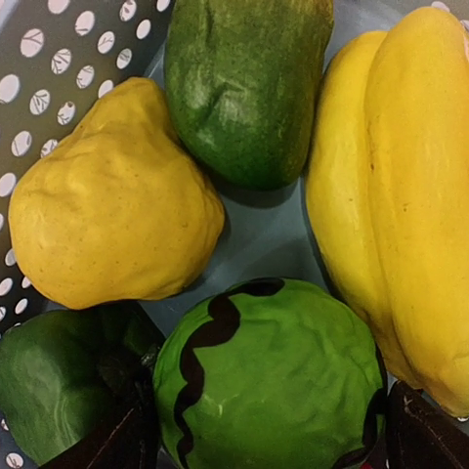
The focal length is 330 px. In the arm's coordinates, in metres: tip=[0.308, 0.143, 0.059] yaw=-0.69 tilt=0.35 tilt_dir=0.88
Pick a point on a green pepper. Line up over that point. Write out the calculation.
Green pepper: at (62, 368)
Going straight down, the gripper lands at: (270, 402)
Error right in the image ≈ -0.065 m
Error up in the image ≈ 0.013 m
Image right, in the arm's axes = (cos(yaw), sin(yaw)) = (cos(-0.69), sin(-0.69)) = (0.771, -0.637)
Image up, in the arm's axes = (-sin(yaw), cos(yaw)) = (0.637, 0.771)
Move = error right × image right + error up × image up = -0.065 × (0.771, -0.637) + 0.013 × (0.637, 0.771) = (-0.042, 0.051) m
Target = tip + move = (0.308, 0.143) + (-0.042, 0.051) = (0.266, 0.194) m
Distance to move = √((-0.042)² + 0.051²) = 0.066 m
Lined up before moving (within 0.02 m)? 0.066 ≥ 0.02, so no
